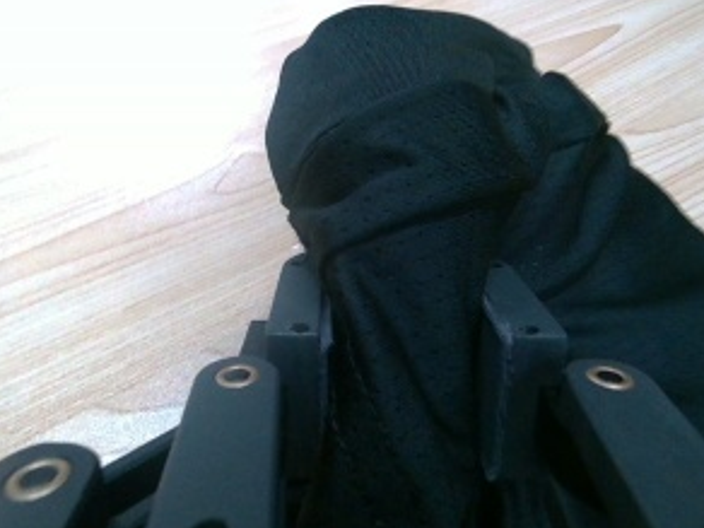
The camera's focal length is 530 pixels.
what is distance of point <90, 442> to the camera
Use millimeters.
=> Looks like 125mm.
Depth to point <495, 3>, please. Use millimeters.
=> The camera is 248mm from point <495, 3>.
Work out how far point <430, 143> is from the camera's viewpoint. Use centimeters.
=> About 9.4cm from the camera.
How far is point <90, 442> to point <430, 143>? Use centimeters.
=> I get 10.6cm.
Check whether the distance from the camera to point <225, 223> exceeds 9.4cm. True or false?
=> True
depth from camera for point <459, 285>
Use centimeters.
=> 9.0cm from the camera.
